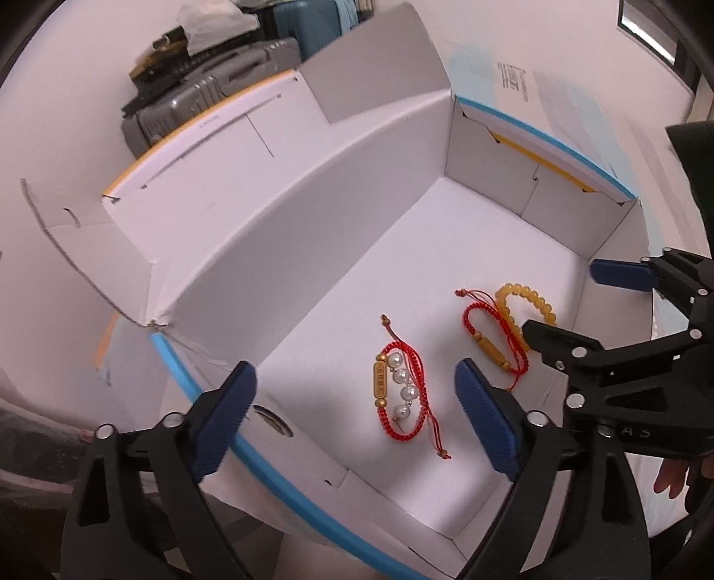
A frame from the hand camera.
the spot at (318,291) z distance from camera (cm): 23.9
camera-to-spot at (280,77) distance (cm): 31.2
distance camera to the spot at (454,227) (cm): 28.1
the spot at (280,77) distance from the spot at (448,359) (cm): 44.0
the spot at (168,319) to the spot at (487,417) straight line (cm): 15.4
